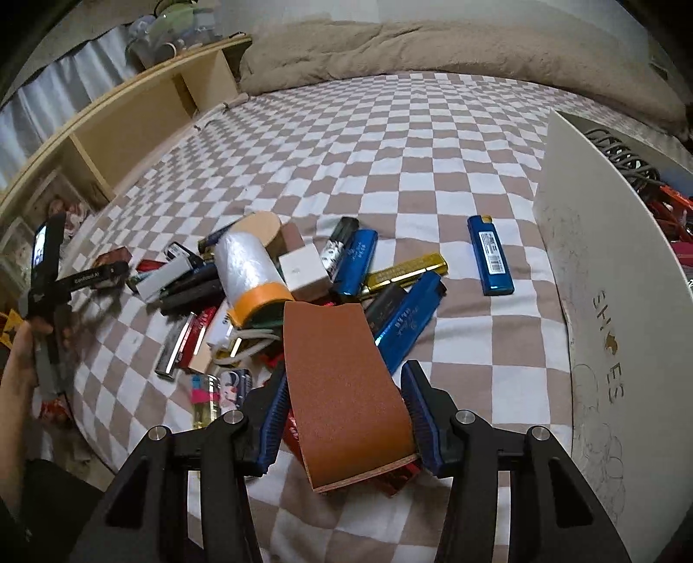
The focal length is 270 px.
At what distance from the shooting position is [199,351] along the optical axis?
0.609ft

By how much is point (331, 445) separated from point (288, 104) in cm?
82.1

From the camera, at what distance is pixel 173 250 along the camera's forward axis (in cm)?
28.1

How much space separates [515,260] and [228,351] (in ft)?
0.779

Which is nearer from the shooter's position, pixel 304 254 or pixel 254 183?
pixel 304 254

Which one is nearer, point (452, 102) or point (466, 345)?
point (466, 345)

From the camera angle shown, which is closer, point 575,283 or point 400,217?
point 575,283

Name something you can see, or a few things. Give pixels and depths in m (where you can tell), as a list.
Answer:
- shoe box [607,269]
- brown sandpaper sheet [342,390]: 0.097 m

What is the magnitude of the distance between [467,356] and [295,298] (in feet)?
0.406

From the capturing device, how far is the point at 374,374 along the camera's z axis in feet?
0.341

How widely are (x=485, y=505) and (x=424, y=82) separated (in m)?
0.839

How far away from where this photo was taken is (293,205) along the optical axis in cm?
29.7

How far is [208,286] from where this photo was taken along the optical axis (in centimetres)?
22.2

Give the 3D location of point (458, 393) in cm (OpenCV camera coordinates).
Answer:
(6.5, 5.7, 14.4)

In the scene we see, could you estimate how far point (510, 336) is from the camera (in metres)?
0.154

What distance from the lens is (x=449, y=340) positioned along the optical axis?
0.166m

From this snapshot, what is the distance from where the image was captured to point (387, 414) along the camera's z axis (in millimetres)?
92

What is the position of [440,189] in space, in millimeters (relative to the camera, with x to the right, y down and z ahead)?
(97, -116, 256)
